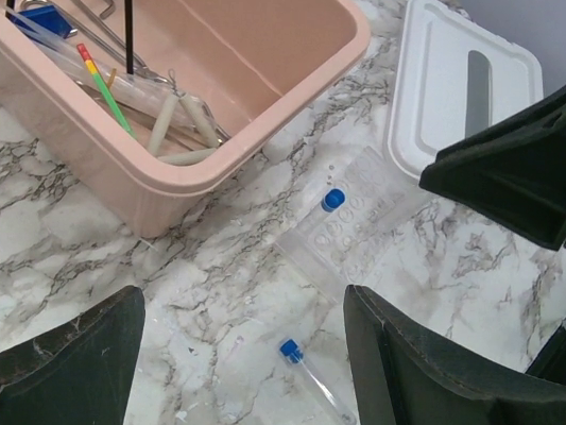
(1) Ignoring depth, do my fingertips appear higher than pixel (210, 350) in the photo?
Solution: Yes.
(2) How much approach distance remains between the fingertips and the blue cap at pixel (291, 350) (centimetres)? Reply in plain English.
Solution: In the pointing direction, the distance still to close between the jaws and the blue cap at pixel (291, 350) is 8.4 cm.
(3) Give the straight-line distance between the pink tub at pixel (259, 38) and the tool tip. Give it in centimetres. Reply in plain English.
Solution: Distance from the claw tips to the pink tub at pixel (259, 38) is estimated at 29.9 cm.
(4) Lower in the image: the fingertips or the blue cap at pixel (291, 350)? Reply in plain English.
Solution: In the image, the blue cap at pixel (291, 350) appears lower than the fingertips.
